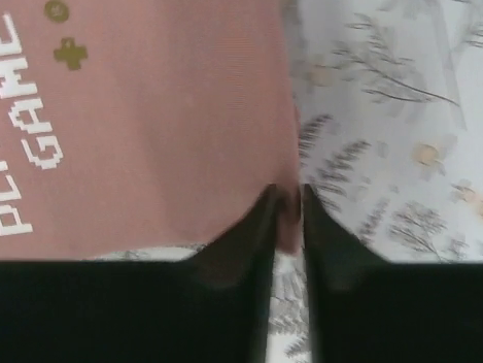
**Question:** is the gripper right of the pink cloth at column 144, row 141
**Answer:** yes

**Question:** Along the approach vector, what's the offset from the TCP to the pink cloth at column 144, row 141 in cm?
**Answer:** 1.4

